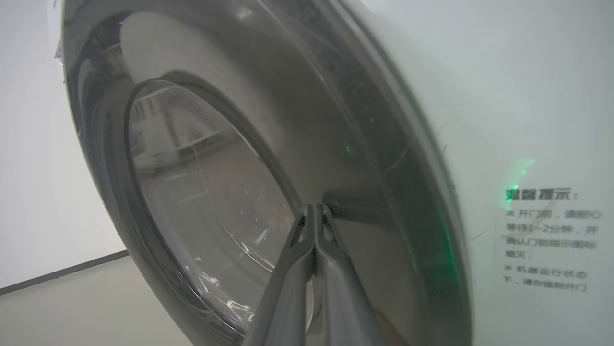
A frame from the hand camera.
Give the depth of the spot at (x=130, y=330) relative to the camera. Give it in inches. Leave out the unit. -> 35.3
